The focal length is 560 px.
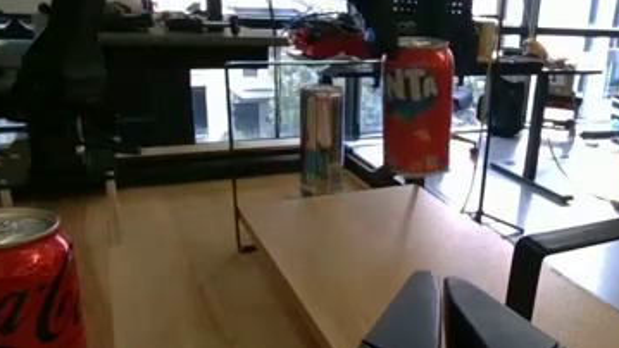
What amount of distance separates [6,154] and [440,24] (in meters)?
0.567

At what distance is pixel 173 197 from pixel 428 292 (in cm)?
64.9

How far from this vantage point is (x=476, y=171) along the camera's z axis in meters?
3.655

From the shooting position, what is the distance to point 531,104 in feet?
11.526

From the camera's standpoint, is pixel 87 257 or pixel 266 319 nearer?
pixel 266 319

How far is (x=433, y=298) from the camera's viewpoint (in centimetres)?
8.8

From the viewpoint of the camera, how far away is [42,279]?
0.989 ft

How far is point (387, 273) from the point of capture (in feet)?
1.402

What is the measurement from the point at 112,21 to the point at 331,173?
669mm

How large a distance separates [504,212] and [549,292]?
111.37 inches

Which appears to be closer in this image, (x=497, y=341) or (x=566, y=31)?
(x=497, y=341)

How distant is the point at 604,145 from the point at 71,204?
15.378 feet

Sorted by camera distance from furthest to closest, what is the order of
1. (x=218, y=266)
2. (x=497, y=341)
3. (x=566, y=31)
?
(x=566, y=31) → (x=218, y=266) → (x=497, y=341)

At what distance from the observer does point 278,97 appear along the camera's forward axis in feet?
11.963

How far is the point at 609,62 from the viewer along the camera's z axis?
4.814 m

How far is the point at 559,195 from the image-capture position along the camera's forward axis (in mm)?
3266

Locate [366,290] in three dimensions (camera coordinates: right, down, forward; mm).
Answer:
(42, 85, 404)

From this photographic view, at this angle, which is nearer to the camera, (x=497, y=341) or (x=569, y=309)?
(x=497, y=341)

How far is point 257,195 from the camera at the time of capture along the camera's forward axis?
722mm

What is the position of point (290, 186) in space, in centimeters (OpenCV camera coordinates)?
(-2.2, 1.8, 76.2)

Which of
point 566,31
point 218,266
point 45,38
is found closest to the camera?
point 218,266

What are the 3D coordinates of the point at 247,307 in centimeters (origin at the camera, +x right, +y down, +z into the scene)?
(-4.9, 11.0, 46.8)

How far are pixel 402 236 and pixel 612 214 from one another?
302.4 cm
